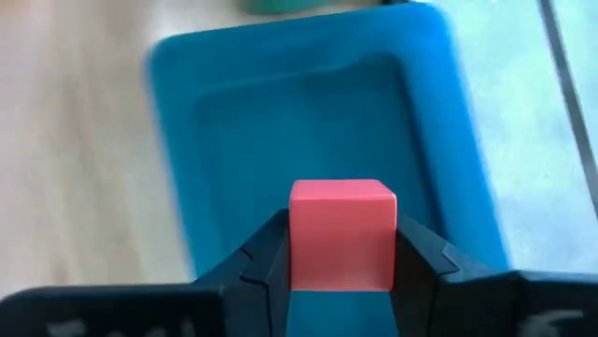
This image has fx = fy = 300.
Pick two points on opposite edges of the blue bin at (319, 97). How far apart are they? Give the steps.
Actual size ≈ 20.4 cm
Edge pixels: (172, 175), (472, 133)
Apparent size = √((472 - 172)² + (175 - 133)²) = 303 px
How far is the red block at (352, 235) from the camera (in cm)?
8.4
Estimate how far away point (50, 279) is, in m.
0.203
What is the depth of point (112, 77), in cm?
22.0
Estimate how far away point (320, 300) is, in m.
0.235
